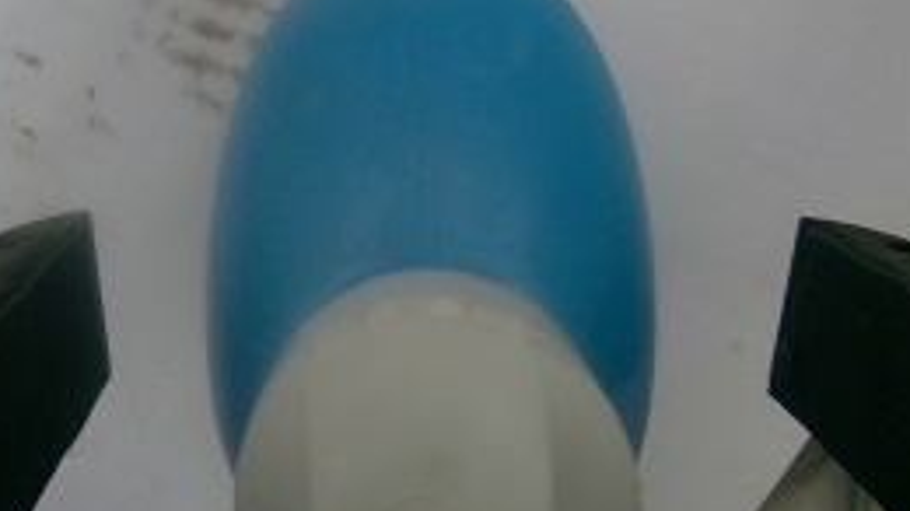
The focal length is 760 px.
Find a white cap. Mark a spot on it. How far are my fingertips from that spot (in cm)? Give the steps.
Where the fingertips would meet: pixel (426, 243), depth ≈ 11.4 cm
White cap: pixel (439, 481), depth ≈ 5.5 cm
Forward = object depth - fingertip depth = 5.5 - 11.4 = -5.9 cm
Right of the fingertips ≈ -0.4 cm
Down from the fingertips ≈ 1.3 cm
Total distance = sqrt(forward^2 + right^2 + down^2) = sqrt((-5.9)^2 + (-0.4)^2 + 1.3^2) = 6.1 cm
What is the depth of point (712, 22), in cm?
23.0
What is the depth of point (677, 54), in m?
0.233
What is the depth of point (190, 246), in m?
0.254
